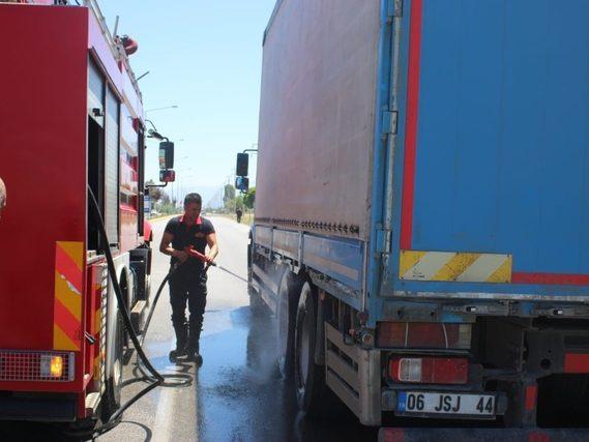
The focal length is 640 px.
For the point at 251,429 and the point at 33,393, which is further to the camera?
the point at 251,429

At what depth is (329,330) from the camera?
4.66 meters

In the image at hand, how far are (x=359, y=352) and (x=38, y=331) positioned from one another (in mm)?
1887

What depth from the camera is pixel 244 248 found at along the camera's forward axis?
88.3ft

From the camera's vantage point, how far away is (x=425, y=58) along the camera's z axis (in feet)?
12.0

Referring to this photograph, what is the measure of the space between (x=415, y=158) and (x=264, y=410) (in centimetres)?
297

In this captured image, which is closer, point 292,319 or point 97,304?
point 97,304

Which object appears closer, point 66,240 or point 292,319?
point 66,240

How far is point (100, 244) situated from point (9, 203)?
92 cm

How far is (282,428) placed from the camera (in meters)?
5.16

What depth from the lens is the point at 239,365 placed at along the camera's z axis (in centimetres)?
714

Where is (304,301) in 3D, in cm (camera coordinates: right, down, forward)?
(9, 72, 568)

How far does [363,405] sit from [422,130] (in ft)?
5.36

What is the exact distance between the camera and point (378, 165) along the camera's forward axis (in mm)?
3638

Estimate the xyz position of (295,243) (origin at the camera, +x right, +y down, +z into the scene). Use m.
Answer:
(0.01, 0.22, 6.17)

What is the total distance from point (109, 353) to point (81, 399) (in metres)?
0.85

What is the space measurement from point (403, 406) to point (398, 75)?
191 cm

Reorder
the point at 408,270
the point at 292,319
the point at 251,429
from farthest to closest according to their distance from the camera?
the point at 292,319 → the point at 251,429 → the point at 408,270

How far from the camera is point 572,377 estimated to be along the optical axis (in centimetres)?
499

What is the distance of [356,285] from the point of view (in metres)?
3.80

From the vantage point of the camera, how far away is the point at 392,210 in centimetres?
363

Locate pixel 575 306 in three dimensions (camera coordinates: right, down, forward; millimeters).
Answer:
(1661, 509, 3799)

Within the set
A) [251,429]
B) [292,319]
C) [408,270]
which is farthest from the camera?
[292,319]
